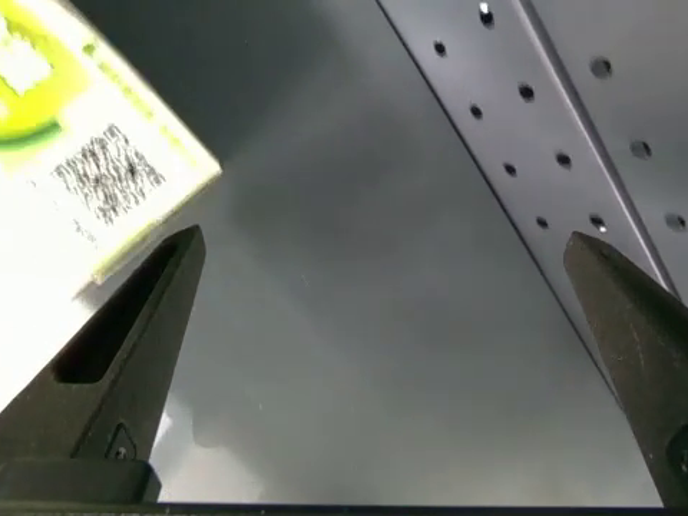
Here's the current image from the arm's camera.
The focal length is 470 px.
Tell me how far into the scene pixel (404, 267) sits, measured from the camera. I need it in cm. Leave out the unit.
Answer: 18.6
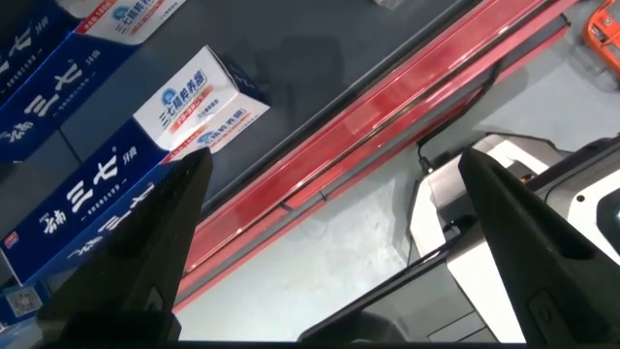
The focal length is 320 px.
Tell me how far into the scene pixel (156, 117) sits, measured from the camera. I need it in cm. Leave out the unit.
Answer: 20.9
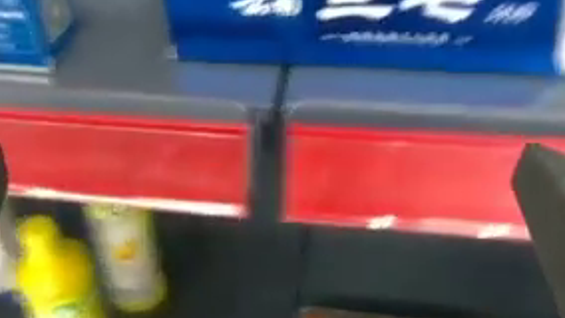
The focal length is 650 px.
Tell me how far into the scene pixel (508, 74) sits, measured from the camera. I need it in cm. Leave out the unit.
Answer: 29.0
